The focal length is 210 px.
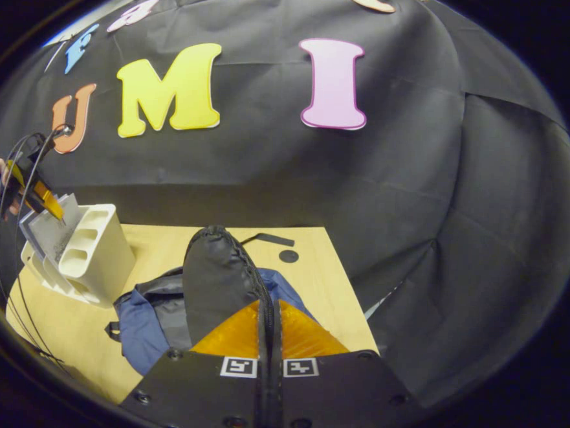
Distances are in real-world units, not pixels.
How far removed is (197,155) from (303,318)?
56.1 centimetres

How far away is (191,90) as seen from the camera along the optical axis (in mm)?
444

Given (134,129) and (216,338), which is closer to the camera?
(216,338)

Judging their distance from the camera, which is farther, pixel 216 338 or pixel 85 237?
pixel 85 237

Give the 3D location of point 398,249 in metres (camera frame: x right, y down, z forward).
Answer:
(0.428, 0.141, 0.705)

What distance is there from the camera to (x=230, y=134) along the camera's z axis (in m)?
0.514

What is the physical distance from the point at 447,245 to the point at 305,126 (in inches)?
25.52

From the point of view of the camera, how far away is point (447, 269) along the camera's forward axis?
0.571 metres

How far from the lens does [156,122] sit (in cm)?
48.5

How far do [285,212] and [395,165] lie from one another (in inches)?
14.97

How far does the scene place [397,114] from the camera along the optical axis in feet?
1.581

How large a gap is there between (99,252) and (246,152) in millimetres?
466

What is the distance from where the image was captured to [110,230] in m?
0.389

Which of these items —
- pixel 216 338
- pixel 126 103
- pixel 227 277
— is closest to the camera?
pixel 216 338

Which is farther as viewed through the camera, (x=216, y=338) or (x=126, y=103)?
(x=126, y=103)

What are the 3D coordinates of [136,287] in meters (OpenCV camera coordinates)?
(-0.337, 0.187, 0.372)

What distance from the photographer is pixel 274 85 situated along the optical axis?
0.446 meters

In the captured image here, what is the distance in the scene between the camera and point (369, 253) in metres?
0.734

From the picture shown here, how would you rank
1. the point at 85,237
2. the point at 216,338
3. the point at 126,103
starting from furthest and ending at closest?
the point at 126,103, the point at 85,237, the point at 216,338

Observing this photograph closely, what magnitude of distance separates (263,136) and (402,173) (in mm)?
421

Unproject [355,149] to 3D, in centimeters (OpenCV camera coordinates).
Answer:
(19.5, -20.1, 54.2)

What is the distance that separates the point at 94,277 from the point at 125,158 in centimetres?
44.3

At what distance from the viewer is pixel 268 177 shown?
0.585 meters
